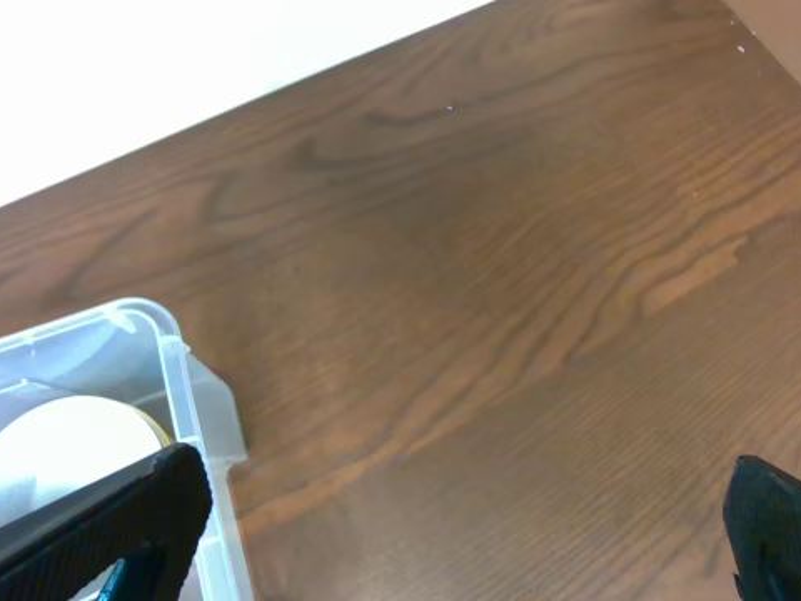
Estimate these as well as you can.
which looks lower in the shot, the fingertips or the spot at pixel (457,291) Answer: The fingertips.
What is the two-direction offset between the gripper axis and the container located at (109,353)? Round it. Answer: Left 21 cm, then down 9 cm.
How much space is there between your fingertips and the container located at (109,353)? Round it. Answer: 30 cm.
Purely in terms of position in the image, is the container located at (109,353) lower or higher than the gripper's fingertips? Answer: Higher.
